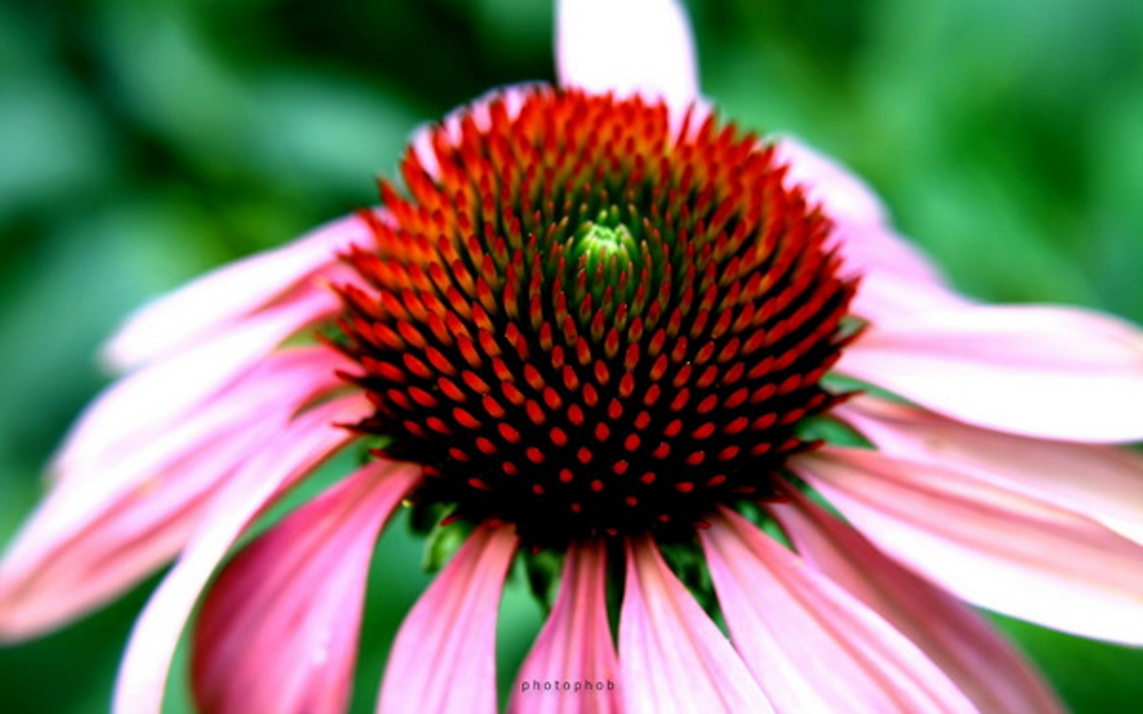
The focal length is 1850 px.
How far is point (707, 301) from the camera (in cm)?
12.6
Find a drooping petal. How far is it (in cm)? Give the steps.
Position in the image: (183, 381)
Edges: (56, 457), (332, 296)
Size in the image = sqrt((332 - 56)^2 + (457 - 296)^2) = 320 px
Physical size: about 2.3 cm
Depth = focal length * physical size / size in the image = 1850 * 2.3 / 320 = 13.3 cm
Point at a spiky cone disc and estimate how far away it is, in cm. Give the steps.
Position in the image: (591, 315)
Edges: (347, 307), (842, 330)
Size in the image = sqrt((842 - 347)^2 + (330 - 307)^2) = 496 px
Physical size: about 3.4 cm
Depth = focal length * physical size / size in the image = 1850 * 3.4 / 496 = 12.7 cm
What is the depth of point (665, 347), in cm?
12.6
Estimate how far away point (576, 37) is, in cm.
15.5
